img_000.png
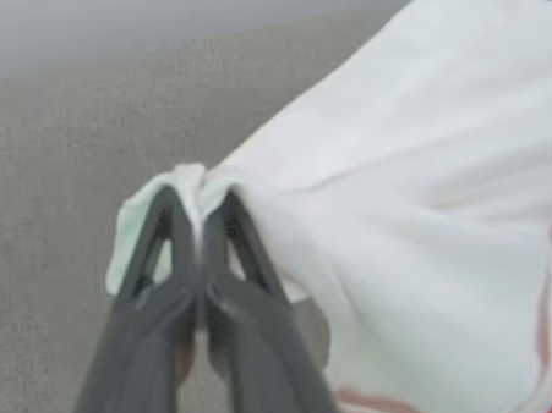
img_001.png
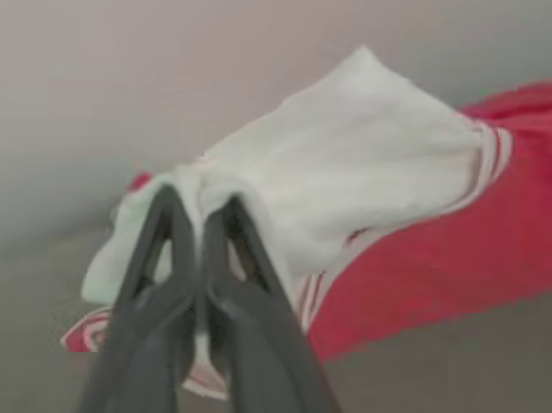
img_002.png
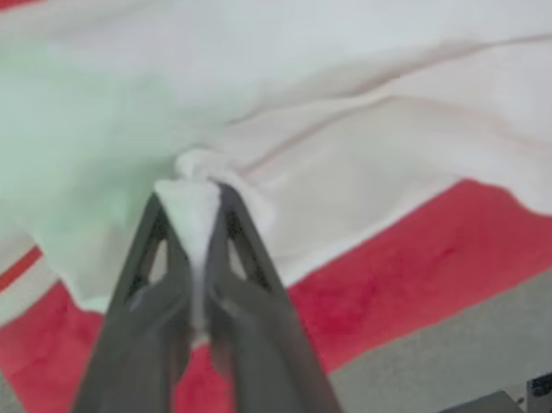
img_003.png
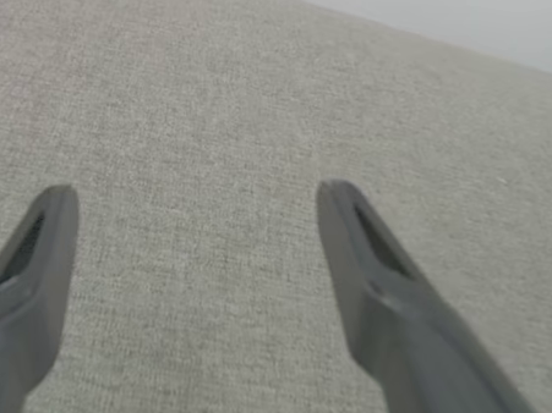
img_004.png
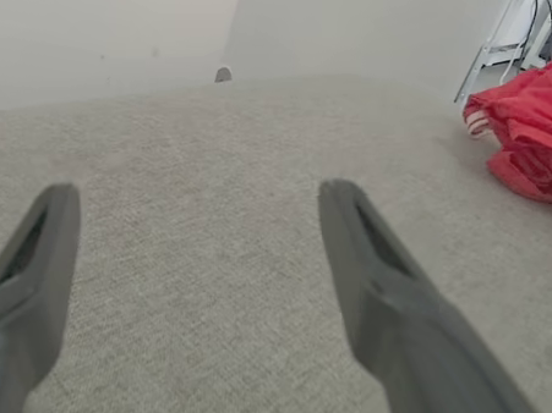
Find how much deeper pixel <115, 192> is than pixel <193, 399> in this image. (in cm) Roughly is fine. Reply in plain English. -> Around 7 centimetres, I think.
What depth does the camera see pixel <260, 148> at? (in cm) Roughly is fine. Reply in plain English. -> It's about 33 centimetres away.
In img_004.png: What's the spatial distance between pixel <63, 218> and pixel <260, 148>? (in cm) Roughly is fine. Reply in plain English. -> Around 24 centimetres.
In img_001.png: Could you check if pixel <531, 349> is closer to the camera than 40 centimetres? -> yes
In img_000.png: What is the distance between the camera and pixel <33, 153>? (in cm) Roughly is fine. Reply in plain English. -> 36 centimetres.
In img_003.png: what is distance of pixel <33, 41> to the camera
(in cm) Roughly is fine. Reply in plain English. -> 25 centimetres or so.
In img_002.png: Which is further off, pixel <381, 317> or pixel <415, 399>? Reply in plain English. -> I'd go with pixel <415, 399>.
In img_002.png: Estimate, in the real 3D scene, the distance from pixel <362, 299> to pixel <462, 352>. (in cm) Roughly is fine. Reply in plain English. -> Roughly 7 centimetres in a straight line.
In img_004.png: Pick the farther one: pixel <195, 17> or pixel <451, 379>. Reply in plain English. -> Pixel <195, 17> is further away.
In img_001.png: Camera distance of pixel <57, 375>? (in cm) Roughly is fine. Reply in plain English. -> About 29 centimetres.
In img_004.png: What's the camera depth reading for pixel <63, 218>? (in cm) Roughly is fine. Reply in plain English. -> Around 9 centimetres.
